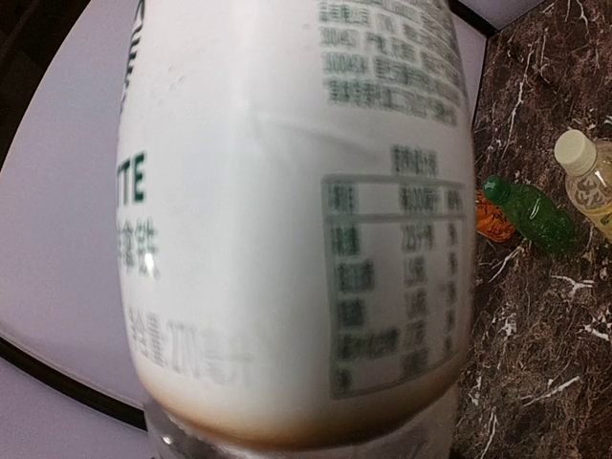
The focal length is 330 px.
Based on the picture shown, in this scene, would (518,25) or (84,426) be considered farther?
(518,25)

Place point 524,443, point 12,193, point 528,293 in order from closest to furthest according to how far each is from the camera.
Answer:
point 524,443 < point 528,293 < point 12,193

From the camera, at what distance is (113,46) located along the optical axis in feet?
1.742

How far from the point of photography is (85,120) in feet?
1.726

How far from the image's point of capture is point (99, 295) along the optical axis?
0.540 m

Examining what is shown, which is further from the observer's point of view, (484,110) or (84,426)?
(484,110)

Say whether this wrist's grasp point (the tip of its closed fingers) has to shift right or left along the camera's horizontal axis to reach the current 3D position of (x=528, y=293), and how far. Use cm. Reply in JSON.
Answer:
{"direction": "right", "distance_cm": 31.9}

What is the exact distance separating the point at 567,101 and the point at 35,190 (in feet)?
3.226

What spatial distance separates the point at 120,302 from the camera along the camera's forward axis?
0.547m

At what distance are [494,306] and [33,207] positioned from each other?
845 mm

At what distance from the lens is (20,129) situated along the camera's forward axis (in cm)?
49.1

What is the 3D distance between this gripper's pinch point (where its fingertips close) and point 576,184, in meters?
0.238

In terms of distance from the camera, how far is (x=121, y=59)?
0.536 metres

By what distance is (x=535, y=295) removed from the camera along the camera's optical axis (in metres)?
0.360

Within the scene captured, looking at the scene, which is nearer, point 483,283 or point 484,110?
point 483,283

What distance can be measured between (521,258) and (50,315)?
0.851m

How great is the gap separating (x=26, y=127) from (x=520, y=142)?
96.8 centimetres

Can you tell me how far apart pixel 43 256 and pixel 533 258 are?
852 millimetres

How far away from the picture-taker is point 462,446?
1.175 ft

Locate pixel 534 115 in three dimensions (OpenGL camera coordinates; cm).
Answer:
(42.7, 20.9, -46.1)

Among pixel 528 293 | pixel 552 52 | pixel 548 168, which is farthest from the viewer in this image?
pixel 552 52

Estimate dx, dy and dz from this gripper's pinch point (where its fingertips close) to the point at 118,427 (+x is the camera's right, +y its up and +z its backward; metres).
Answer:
(-0.351, -0.327, -0.397)

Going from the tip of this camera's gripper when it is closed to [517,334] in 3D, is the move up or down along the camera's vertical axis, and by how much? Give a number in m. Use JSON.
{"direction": "down", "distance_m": 0.088}

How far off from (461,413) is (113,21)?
0.975 meters

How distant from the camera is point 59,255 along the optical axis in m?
0.521

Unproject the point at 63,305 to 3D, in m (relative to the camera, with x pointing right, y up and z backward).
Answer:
(-0.464, -0.148, -0.523)

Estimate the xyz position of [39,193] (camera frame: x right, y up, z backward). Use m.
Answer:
(-0.513, 0.074, -0.508)
